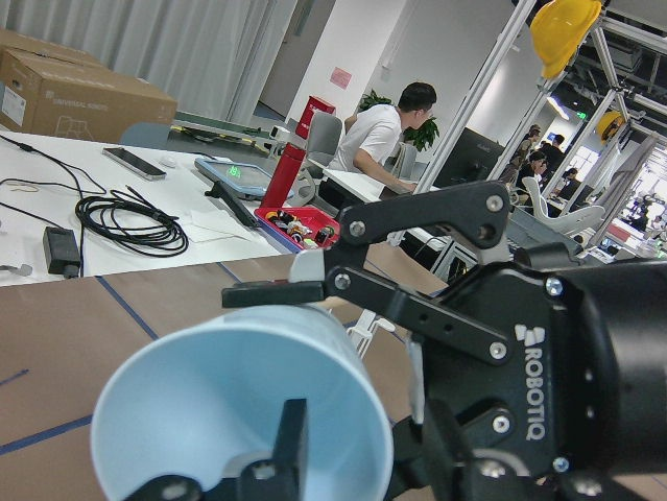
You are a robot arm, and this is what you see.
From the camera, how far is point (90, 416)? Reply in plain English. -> Measured from the camera, point (90, 416) is 514 mm away.
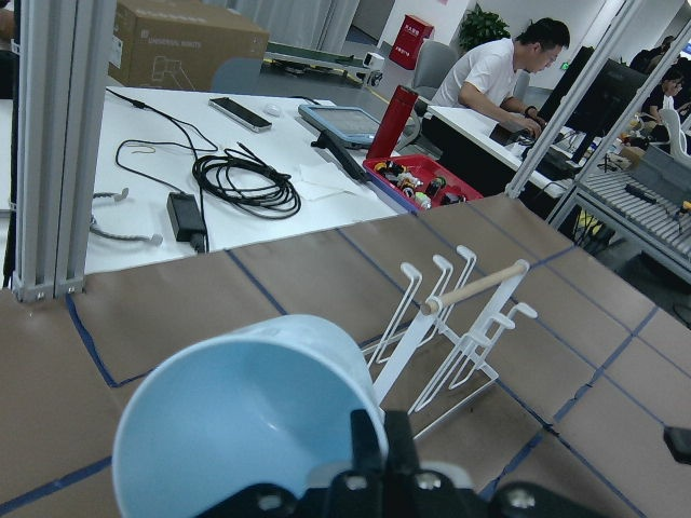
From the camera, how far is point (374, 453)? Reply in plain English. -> Measured from the camera, point (374, 453) is 130 mm away.
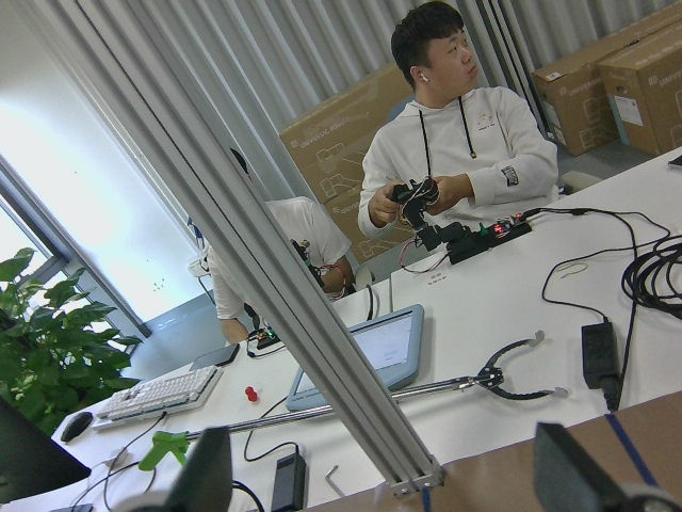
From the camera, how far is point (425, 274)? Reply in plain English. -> Measured from the camera, point (425, 274) is 1194 mm away.
